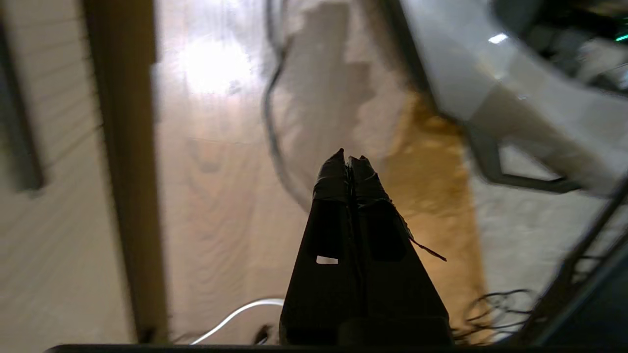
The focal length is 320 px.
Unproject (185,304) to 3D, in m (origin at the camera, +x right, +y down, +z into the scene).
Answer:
(-0.301, 0.287, 0.735)

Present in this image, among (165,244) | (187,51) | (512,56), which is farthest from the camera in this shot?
(165,244)

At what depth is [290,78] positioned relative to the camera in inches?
20.21

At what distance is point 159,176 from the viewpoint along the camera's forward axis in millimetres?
568

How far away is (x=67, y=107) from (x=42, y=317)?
247 mm

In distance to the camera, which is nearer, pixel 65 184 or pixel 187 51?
pixel 65 184

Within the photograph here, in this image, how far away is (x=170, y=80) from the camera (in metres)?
0.492

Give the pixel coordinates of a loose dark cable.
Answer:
(270, 113)

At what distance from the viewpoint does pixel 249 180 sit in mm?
594

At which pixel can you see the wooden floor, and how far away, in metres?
(221, 196), 0.605 metres

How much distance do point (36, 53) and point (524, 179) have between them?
553 mm

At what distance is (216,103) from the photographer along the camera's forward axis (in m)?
0.517

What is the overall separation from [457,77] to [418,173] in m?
0.342

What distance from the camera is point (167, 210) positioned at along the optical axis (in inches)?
23.82

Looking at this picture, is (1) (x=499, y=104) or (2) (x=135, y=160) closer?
(1) (x=499, y=104)

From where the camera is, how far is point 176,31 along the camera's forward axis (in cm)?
46.2

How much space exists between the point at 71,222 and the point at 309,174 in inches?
14.33

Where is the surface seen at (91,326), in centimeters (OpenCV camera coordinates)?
(-34.0, 22.1, 47.9)

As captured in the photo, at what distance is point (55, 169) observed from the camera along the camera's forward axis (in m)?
0.335
